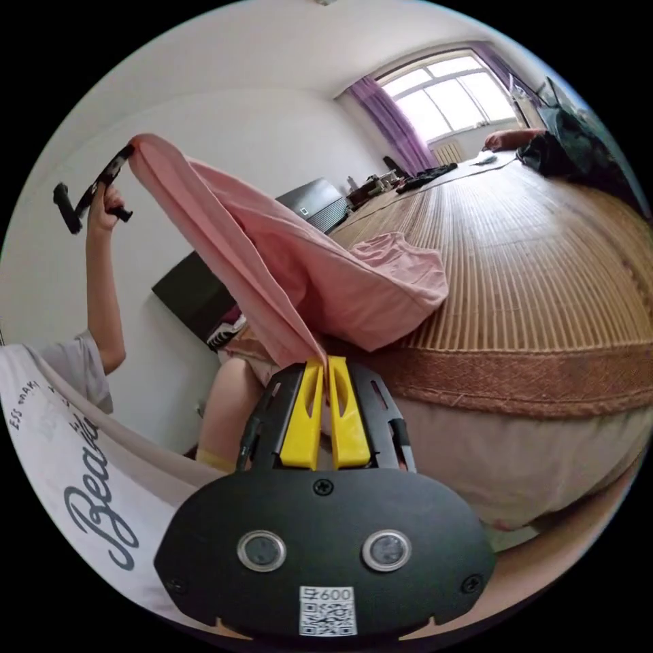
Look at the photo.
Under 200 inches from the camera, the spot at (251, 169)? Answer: Yes
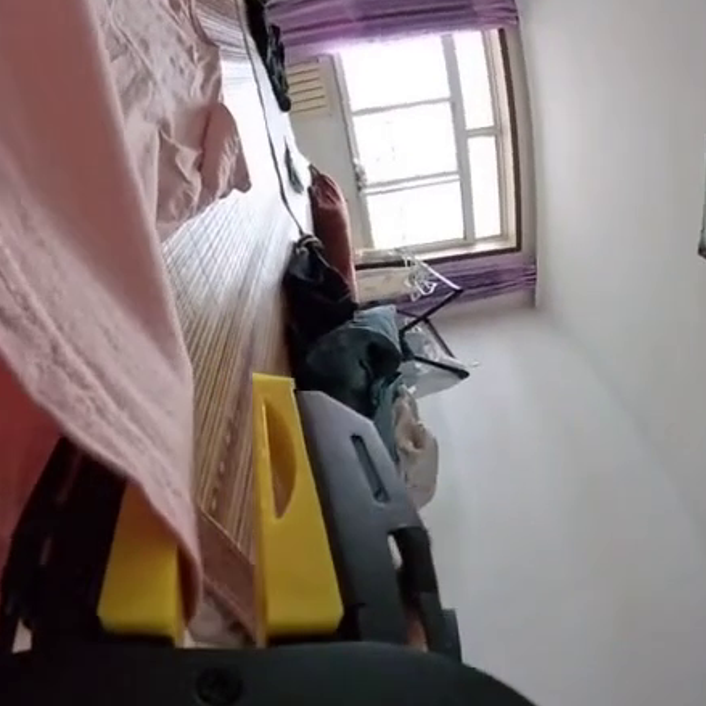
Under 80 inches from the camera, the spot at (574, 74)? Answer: No
